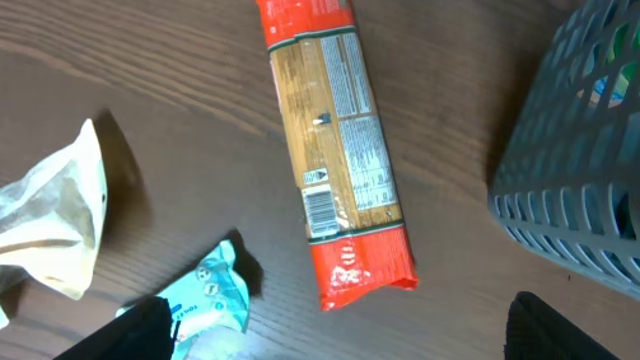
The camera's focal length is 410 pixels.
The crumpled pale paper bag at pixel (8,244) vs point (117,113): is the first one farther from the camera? No
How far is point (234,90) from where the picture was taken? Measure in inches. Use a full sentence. Point (234,90) has a depth from the camera of 15.7 inches.
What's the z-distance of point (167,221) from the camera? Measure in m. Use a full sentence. The estimated depth of point (167,221) from the camera is 0.388 metres.
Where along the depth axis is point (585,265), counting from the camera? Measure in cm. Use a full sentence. The z-distance from the camera to point (585,265) is 24.1 centimetres.
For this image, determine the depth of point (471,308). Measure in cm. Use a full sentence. The estimated depth of point (471,308) from the camera is 39.4 centimetres.
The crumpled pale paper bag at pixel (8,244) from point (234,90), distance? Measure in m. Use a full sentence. The segment joining the crumpled pale paper bag at pixel (8,244) and point (234,90) has a length of 0.234 metres.
